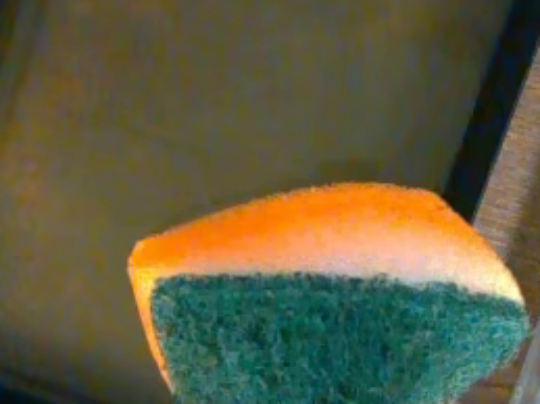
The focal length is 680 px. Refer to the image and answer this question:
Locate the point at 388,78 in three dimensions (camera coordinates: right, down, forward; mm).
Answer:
(42, -44, 239)

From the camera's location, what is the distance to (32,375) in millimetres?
253

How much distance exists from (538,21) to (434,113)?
0.047 metres

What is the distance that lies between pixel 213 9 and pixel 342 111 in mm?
58

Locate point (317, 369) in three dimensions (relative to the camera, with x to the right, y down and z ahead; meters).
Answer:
(0.005, 0.017, 0.066)

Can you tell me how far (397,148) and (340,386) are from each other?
0.181m

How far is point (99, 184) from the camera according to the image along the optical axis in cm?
24.9

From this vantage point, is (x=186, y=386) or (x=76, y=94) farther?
(x=76, y=94)

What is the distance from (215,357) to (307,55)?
7.38 inches

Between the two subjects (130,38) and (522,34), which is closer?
(522,34)

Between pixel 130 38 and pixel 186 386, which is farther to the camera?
pixel 130 38

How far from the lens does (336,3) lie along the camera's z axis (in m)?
0.240

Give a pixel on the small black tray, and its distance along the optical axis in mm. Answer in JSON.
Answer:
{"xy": [182, 86], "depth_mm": 246}

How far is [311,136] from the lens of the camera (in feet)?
0.793

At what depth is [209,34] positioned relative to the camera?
245 millimetres

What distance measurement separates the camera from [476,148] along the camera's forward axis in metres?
0.223

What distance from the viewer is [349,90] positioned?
240 millimetres

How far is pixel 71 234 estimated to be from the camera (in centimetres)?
25.1
